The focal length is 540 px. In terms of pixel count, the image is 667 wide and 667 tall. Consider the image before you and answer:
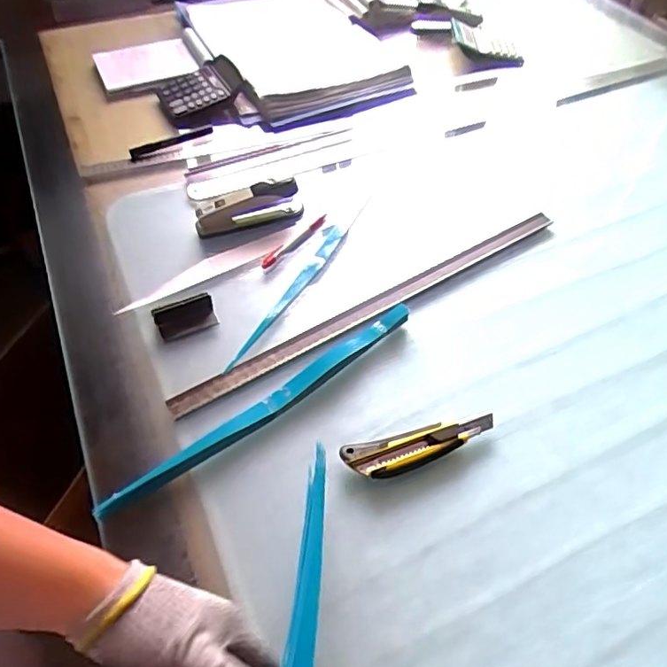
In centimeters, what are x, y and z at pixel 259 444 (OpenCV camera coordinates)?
(-7.5, 11.4, 55.7)

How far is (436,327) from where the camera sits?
651mm

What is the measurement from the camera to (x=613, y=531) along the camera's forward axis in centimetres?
52.0

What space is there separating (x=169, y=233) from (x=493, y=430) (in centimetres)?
50.1

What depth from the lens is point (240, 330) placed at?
629 millimetres

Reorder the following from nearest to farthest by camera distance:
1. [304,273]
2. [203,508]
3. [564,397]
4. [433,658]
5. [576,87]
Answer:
[433,658] < [203,508] < [564,397] < [304,273] < [576,87]

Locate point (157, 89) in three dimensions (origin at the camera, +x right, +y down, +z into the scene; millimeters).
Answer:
(-297, -411, 902)

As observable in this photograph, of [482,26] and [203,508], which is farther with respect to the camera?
[482,26]

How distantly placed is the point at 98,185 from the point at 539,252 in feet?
2.105

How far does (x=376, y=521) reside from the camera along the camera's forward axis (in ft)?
1.706

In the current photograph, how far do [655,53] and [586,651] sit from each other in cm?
119.1

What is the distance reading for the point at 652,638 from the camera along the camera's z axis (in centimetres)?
46.6

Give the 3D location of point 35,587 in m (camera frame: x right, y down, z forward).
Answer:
(-0.190, 0.162, 0.351)

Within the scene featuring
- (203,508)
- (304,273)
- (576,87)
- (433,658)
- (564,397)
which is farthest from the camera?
(576,87)

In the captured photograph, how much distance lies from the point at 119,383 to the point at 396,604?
1.193 feet

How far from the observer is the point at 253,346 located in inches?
24.02

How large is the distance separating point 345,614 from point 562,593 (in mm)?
198

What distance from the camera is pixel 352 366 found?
1.989ft

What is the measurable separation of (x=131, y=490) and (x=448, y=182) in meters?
0.747

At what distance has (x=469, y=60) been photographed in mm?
986

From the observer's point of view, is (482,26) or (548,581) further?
(482,26)

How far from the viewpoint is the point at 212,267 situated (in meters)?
0.688
